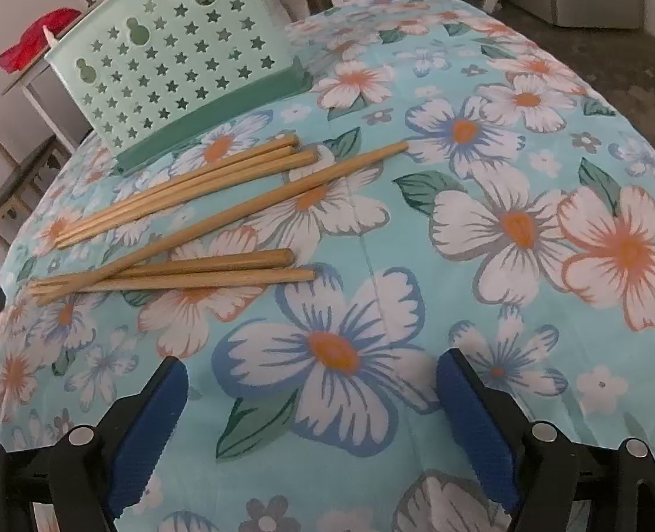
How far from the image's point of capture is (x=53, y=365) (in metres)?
0.15

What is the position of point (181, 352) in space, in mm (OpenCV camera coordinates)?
(-56, 33, 129)

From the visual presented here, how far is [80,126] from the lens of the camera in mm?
1603

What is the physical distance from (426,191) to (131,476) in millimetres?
143

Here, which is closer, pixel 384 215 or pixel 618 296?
pixel 618 296

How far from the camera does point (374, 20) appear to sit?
305 millimetres

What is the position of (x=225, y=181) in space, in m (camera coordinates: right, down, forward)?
(-0.055, -0.046, 0.189)

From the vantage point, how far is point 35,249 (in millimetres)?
251

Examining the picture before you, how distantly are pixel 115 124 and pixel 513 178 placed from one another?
0.29 m

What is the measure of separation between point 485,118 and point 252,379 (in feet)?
0.55

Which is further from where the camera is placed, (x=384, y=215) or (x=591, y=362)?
(x=384, y=215)

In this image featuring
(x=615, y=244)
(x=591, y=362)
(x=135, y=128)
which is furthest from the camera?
(x=135, y=128)

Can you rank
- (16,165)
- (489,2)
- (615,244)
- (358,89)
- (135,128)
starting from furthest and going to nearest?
(489,2)
(16,165)
(135,128)
(358,89)
(615,244)

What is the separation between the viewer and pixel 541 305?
10.5 cm

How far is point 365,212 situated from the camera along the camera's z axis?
0.483 ft

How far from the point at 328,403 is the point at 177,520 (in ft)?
0.21

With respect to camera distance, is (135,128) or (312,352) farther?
(135,128)

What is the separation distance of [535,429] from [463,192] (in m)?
0.10

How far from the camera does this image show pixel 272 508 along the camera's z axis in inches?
3.36

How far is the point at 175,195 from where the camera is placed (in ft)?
0.66

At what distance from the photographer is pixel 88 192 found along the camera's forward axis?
0.28 m

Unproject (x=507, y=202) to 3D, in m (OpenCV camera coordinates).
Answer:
(0.074, -0.026, 0.133)
